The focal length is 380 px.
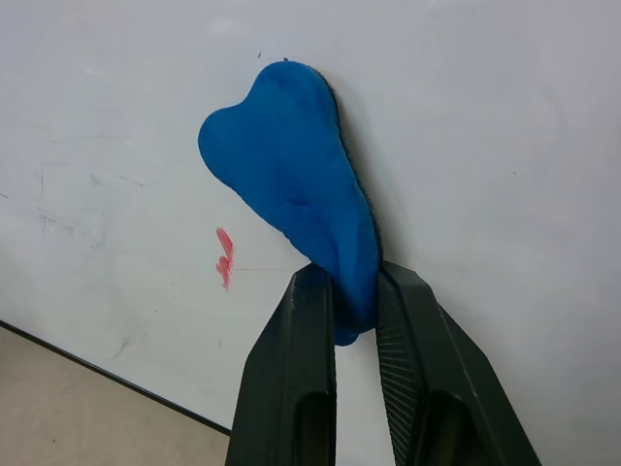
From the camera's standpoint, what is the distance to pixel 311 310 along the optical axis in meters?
0.074

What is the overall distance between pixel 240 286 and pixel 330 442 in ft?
0.269

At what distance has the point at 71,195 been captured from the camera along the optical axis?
147mm

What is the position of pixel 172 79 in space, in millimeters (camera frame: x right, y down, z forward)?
(-39, -45, 111)

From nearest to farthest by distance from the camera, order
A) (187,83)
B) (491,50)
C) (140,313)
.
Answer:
(491,50) < (187,83) < (140,313)

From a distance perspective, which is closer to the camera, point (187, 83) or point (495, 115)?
point (495, 115)

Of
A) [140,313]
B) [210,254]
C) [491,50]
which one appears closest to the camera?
[491,50]

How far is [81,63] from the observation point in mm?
117

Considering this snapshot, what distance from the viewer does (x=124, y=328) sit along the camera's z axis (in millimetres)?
174

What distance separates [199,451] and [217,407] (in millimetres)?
23

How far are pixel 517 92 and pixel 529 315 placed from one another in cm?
6.1

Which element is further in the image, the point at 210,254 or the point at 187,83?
the point at 210,254

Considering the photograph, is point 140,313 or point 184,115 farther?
point 140,313

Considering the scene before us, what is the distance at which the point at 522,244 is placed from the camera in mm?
99

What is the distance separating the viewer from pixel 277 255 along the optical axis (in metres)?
0.127

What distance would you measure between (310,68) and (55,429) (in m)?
0.200

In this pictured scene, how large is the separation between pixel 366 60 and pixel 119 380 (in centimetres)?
19.0

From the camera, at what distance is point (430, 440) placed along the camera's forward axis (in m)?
0.064

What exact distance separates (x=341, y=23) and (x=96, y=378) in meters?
0.197

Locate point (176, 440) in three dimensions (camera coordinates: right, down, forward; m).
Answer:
(-0.061, 0.098, 0.180)

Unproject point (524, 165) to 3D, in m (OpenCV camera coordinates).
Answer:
(0.053, -0.016, 0.091)

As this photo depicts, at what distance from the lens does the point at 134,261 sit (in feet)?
0.498

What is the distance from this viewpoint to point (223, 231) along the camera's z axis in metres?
0.129
